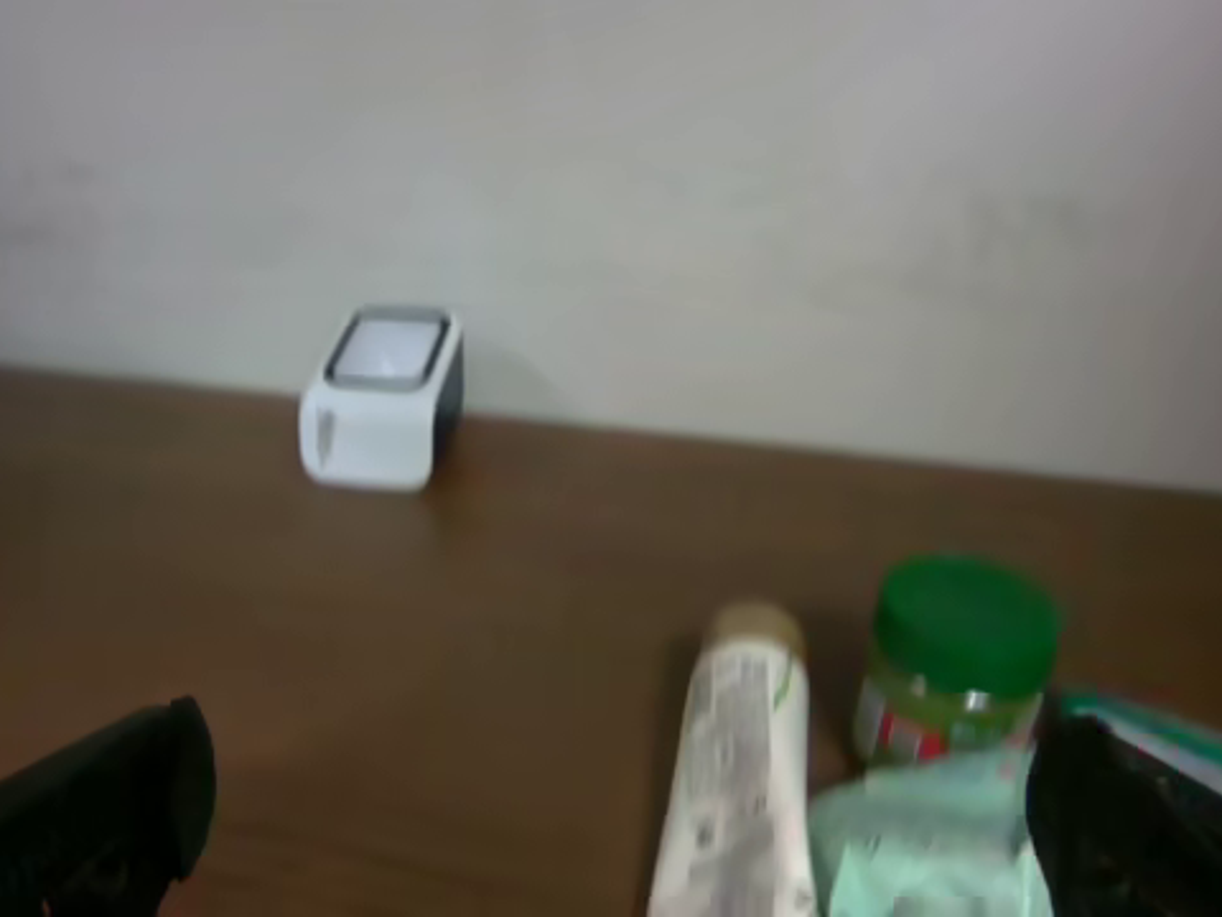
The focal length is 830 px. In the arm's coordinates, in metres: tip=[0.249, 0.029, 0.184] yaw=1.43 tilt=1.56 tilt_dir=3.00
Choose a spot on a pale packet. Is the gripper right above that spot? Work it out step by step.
Pale packet: pixel (933, 841)
Where the gripper would land: below the picture
Error right in the picture ~ 0.102 m
Error up in the picture ~ 0.101 m
Picture right, in the arm's axes = (cos(yaw), sin(yaw)) = (cos(1.43), sin(1.43)) = (0.140, 0.990)
Picture up, in the arm's axes = (-sin(yaw), cos(yaw)) = (-0.990, 0.140)
Move = error right * picture right + error up * picture up = 0.102 * (0.140, 0.990) + 0.101 * (-0.990, 0.140) = (-0.086, 0.115) m
Goal = tip + move = (0.249, 0.029) + (-0.086, 0.115) = (0.163, 0.144) m
Distance to move = sqrt((-0.086)**2 + 0.115**2) = 0.144 m
Lined up (within 0.02 m)? 0.144 >= 0.02, so no
